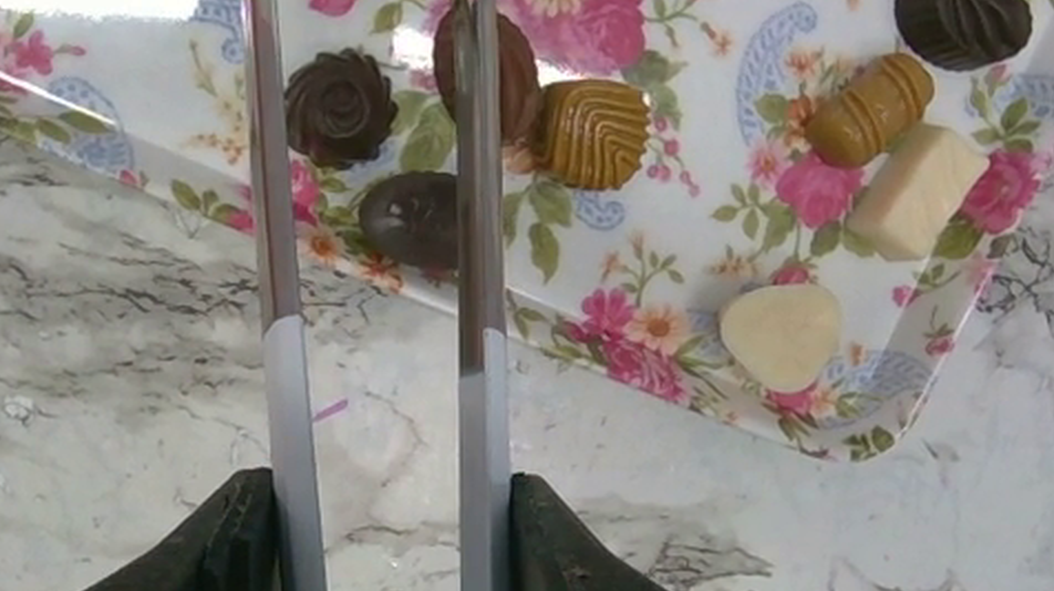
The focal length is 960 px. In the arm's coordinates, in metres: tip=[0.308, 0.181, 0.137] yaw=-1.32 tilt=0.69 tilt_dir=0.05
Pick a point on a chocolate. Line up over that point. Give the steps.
Chocolate: at (962, 12)
Going straight down, the gripper lands at: (343, 352)
Gap right in the picture ≈ 0.166 m
Gap up in the picture ≈ 0.089 m
Picture right, in the arm's axes = (cos(yaw), sin(yaw)) = (cos(-1.32), sin(-1.32)) = (0.248, -0.969)
Picture up, in the arm's axes = (-sin(yaw), cos(yaw)) = (0.969, 0.248)
Move = gap right × picture right + gap up × picture up = 0.166 × (0.248, -0.969) + 0.089 × (0.969, 0.248) = (0.127, -0.139) m
New position = tip + move = (0.308, 0.181) + (0.127, -0.139) = (0.435, 0.042) m
Distance to move = √(0.127² + (-0.139)²) = 0.188 m
Lined up before the move (within 0.02 m)? 0.188 ≥ 0.02, so no
